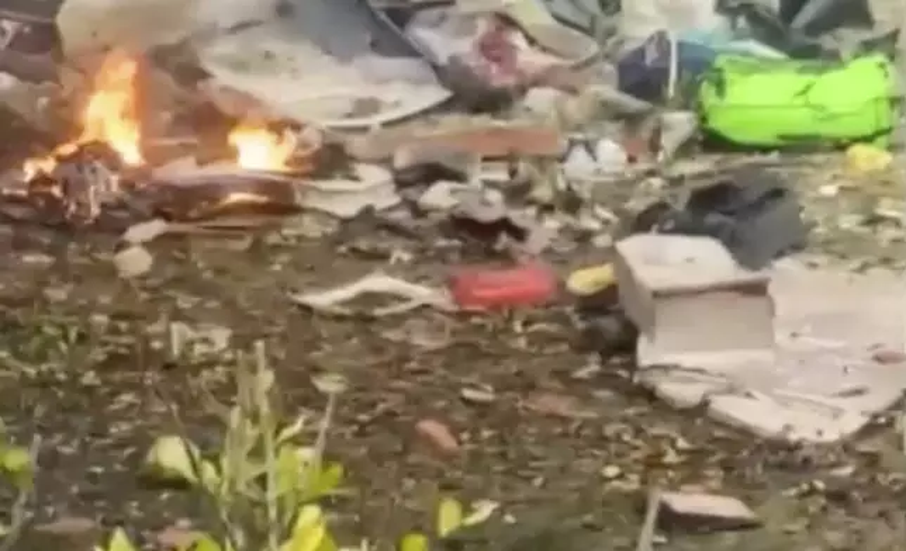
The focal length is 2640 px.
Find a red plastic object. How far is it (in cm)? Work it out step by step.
Pixel: (504, 287)
Opposite edges: (450, 290), (557, 284)
Size in pixels = √((557 − 450)² + (290 − 284)²) = 107 px
True size ≈ 20.0 cm
Depth = focal length × true size ÷ size in pixels = 2640 × 20.0 ÷ 107 = 493.5 cm
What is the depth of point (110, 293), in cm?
493.9
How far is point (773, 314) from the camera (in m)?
4.861
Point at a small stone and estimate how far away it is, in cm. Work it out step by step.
Pixel: (706, 512)
Opposite edges: (661, 508), (757, 517)
Size in pixels = √((757 − 661)² + (517 − 508)²) = 96 px
True size ≈ 16.6 cm
Depth = focal length × true size ÷ size in pixels = 2640 × 16.6 ÷ 96 = 456.5 cm
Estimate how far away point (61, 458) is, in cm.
463.3
